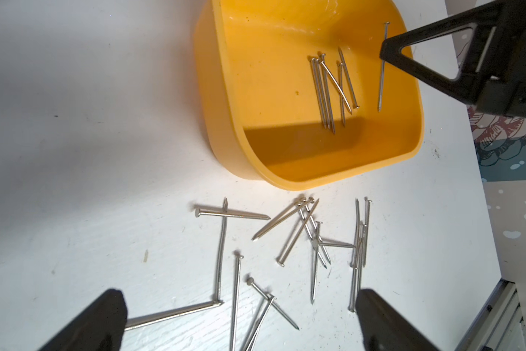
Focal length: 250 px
does the nail at pixel (x=250, y=280) fall within 5.5cm of gripper tips
Options: No | Yes
=> No
